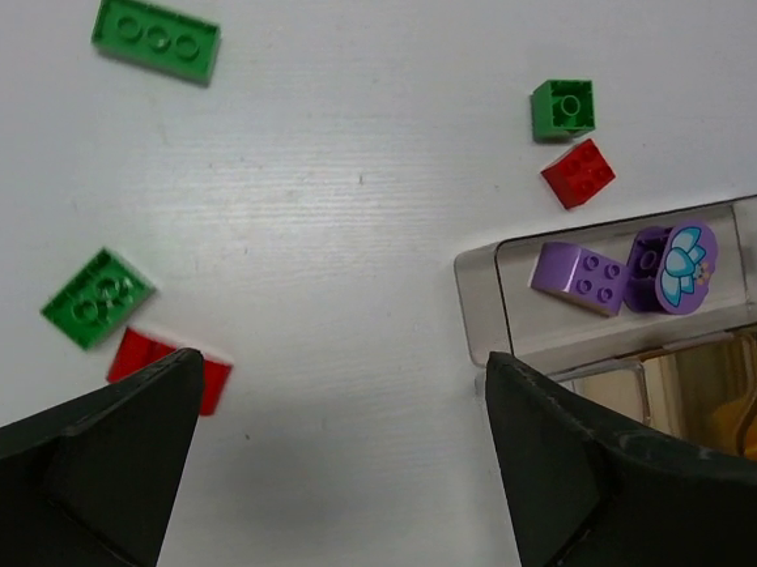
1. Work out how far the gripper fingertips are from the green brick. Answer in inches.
roughly 7.3 in
